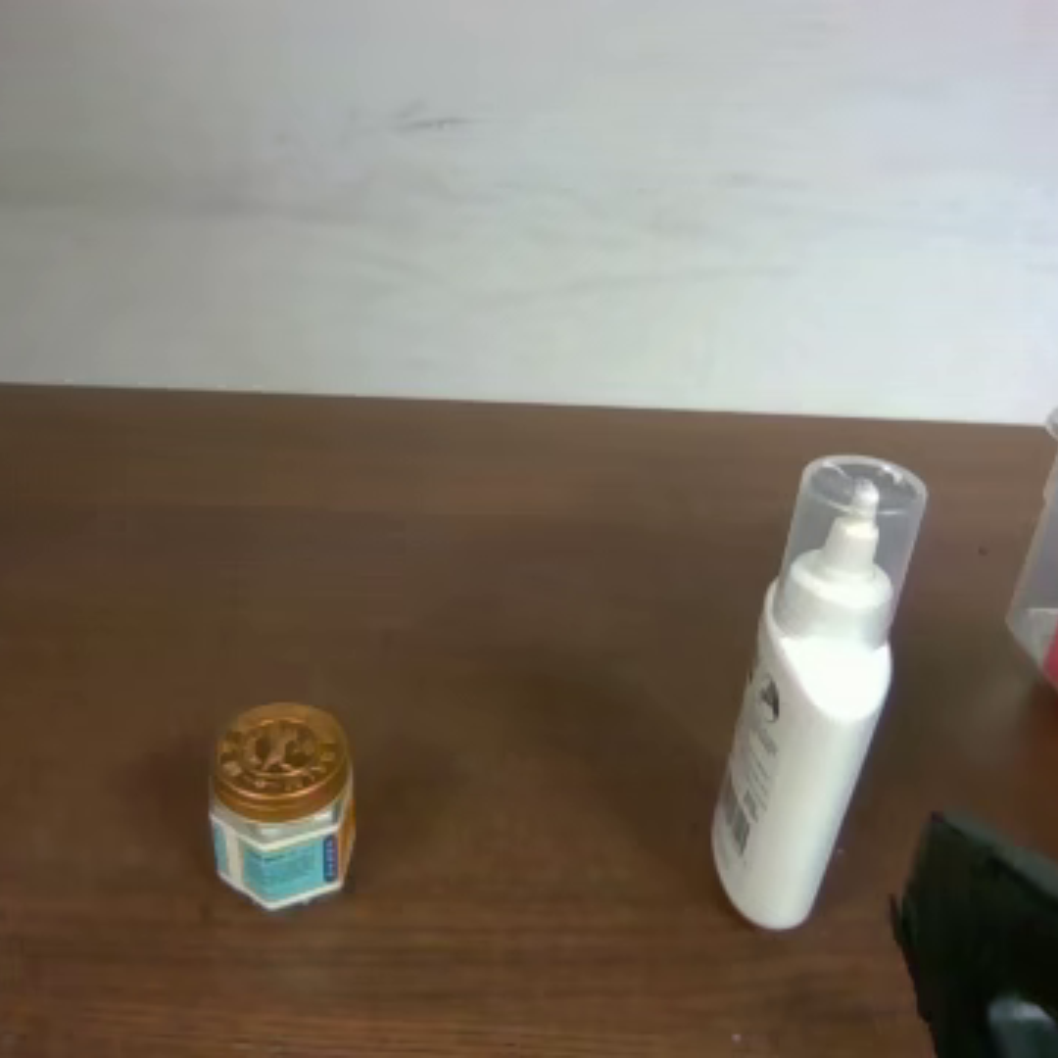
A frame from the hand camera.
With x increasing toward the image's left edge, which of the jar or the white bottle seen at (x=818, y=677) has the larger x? the jar
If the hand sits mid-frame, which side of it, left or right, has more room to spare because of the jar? right
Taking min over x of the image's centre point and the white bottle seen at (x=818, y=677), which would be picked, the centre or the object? the centre
